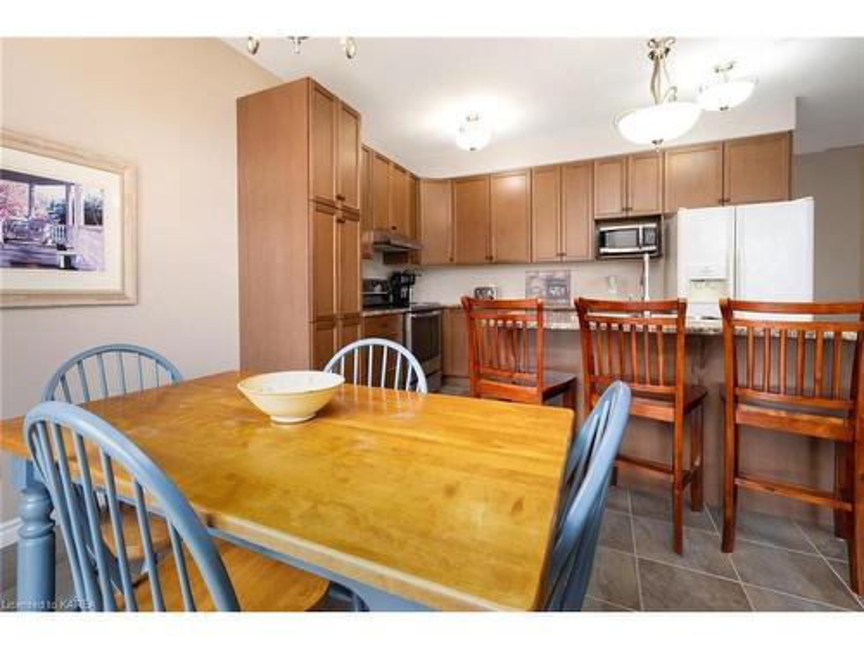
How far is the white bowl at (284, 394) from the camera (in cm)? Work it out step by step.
Endpoints: (237, 385), (342, 385)
Physical size ≈ 26.8 cm
Apparent size = 342 - 237 = 105 px
Focal length ≈ 390 px
Depth = focal length · physical size / apparent size = 390 · 26.8 / 105 = 99.5 cm
